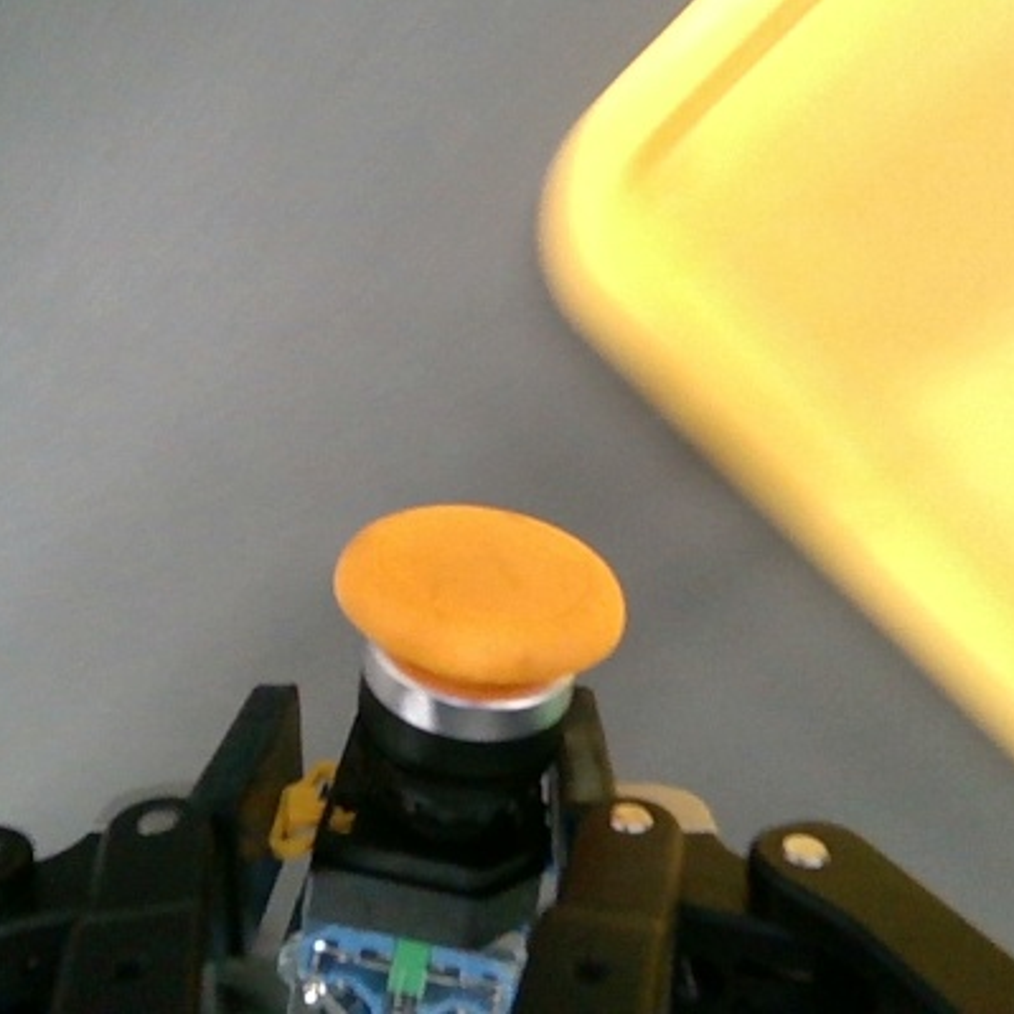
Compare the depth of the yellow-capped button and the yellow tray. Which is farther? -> The yellow tray.
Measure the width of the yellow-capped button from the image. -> 1.5 inches.
